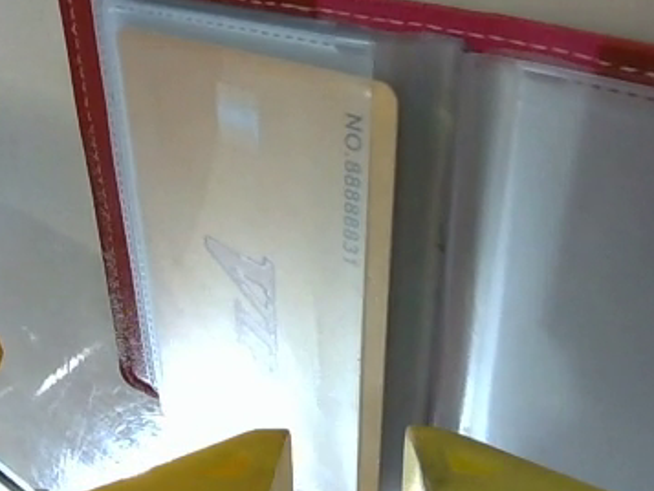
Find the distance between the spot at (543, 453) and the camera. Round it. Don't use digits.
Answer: eleven centimetres
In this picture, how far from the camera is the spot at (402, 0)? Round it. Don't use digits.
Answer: ten centimetres
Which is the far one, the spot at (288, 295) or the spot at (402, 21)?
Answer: the spot at (288, 295)
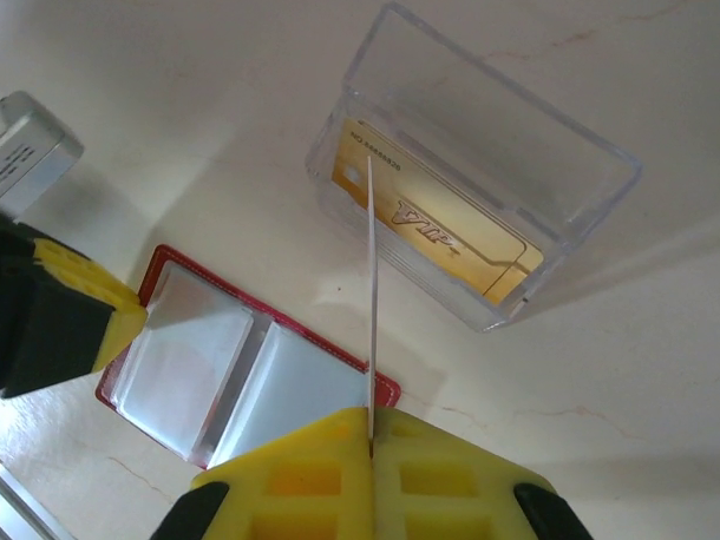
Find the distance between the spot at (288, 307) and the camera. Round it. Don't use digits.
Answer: twenty-four centimetres
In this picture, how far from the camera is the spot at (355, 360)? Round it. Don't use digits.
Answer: twenty-three centimetres
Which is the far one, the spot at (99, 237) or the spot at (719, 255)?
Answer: the spot at (99, 237)
